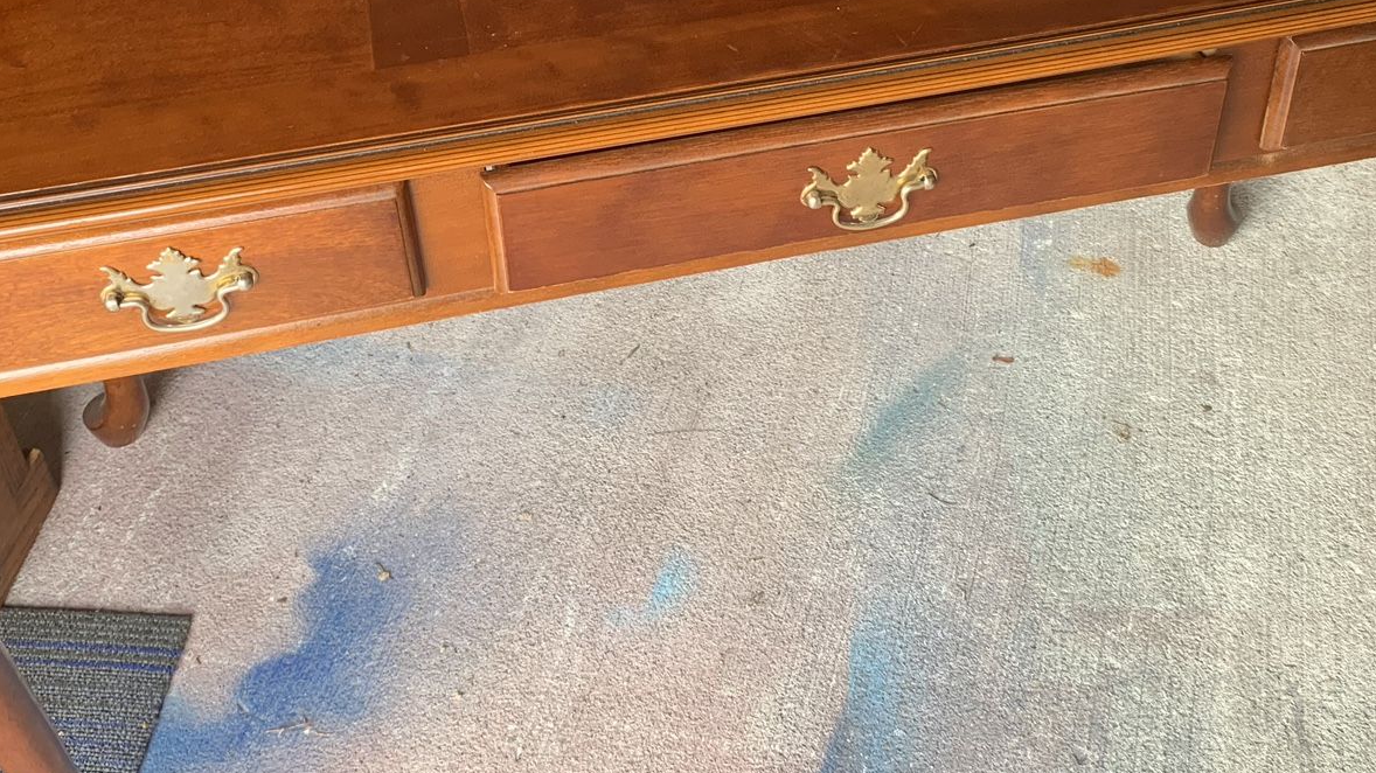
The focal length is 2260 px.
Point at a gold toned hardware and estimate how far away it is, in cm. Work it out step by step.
Position in the image: (180, 292)
Endpoints: (98, 299), (261, 276)
Size in pixels = sqrt((261 - 98)**2 + (299 - 276)**2) = 165 px
True size ~ 9.7 cm
Distance = focal length * true size / size in pixels = 2260 * 9.7 / 165 = 132.9 cm
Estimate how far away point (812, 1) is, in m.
1.375
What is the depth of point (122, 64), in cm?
135.1
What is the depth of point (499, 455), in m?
1.906
